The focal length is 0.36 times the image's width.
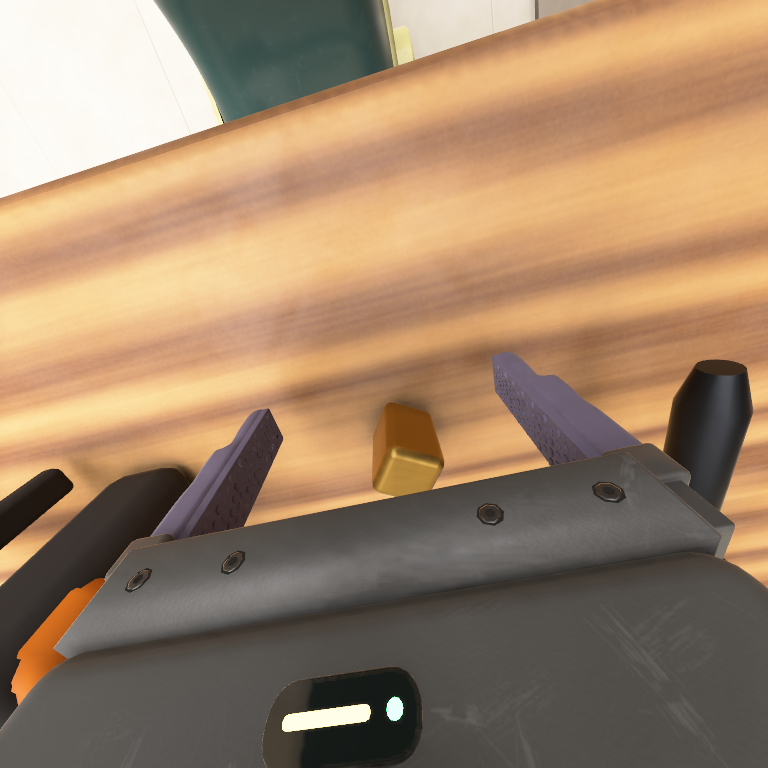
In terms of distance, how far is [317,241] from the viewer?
5.61 inches

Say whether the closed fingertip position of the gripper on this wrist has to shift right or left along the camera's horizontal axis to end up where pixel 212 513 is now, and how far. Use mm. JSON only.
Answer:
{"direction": "left", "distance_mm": 54}

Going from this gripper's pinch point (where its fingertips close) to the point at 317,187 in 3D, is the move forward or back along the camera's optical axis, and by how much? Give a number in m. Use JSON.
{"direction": "back", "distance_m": 0.019}

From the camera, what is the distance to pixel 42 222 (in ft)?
0.449

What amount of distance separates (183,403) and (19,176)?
4.111ft

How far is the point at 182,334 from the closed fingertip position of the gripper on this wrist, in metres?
0.110

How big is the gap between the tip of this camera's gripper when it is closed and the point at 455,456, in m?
0.079

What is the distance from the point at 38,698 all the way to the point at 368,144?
174 mm

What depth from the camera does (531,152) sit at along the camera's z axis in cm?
12.9

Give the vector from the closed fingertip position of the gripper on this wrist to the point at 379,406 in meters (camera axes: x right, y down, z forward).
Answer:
(-0.001, 0.006, 0.030)

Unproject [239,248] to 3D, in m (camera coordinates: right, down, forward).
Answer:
(-0.068, -0.064, 0.143)

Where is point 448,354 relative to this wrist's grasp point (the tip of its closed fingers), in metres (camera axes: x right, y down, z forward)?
(0.037, -0.024, 0.016)

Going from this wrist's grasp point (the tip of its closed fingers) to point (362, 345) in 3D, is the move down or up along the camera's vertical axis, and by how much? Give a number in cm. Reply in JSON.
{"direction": "up", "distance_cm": 2.9}

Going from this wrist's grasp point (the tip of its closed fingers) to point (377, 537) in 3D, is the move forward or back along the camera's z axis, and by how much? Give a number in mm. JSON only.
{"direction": "back", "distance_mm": 96}

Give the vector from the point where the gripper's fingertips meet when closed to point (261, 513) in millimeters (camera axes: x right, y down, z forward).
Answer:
(-87, 85, 67)

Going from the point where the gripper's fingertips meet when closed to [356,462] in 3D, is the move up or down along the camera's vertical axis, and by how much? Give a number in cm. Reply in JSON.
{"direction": "down", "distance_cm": 4.4}

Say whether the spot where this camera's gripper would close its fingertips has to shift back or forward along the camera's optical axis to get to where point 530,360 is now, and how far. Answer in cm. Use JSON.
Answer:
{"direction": "forward", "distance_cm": 1.9}

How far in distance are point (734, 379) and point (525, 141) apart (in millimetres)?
117

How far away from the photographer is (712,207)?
0.140 metres

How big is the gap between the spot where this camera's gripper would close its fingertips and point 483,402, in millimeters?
68
